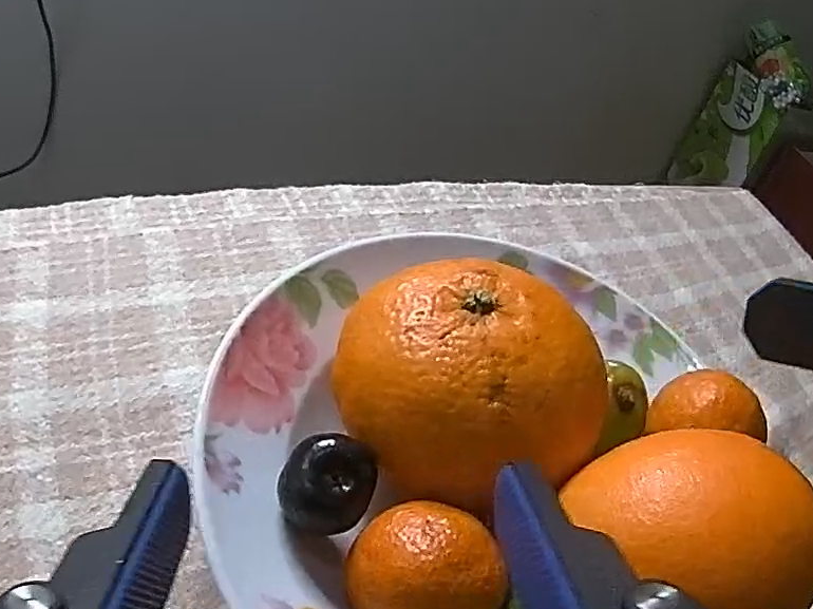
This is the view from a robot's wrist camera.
<question>For this image, determine the depth of the floral plate at pixel (251, 364). Use centimetres. Just the number.</question>
<answer>17.0</answer>
<question>Depth-wise, which is further back, the dark plum at pixel (327, 482) or the green carton at pixel (742, 111)?</question>
<answer>green carton</answer>
<question>What's the actual width across the dark plum at pixel (327, 482) in centimetres? Just the number.</question>
<answer>2.2</answer>
